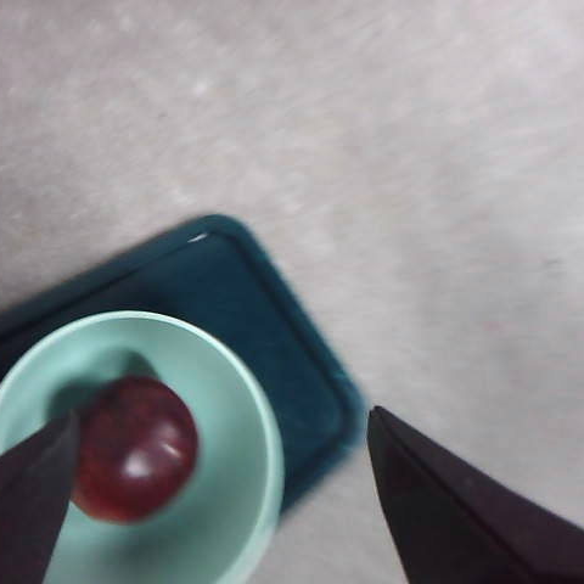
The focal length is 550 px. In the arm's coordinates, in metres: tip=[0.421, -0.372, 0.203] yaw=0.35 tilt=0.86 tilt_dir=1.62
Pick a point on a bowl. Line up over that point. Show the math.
Bowl: pixel (241, 476)
Spot straight below the gripper: (137, 487)
Gap right in the picture ≈ 0.050 m
Gap up in the picture ≈ 0.008 m
Picture right, in the arm's axes = (cos(yaw), sin(yaw)) = (cos(0.35), sin(0.35)) = (0.939, 0.343)
Picture up, in the arm's axes = (-sin(yaw), cos(yaw)) = (-0.343, 0.939)
Move = gap right × picture right + gap up × picture up = 0.050 × (0.939, 0.343) + 0.008 × (-0.343, 0.939) = (0.044, 0.025) m
New position = tip + move = (0.421, -0.372) + (0.044, 0.025) = (0.465, -0.347) m
Distance to move = √(0.044² + 0.025²) = 0.051 m
Already lined up (within 0.02 m)? 0.051 ≥ 0.02, so no
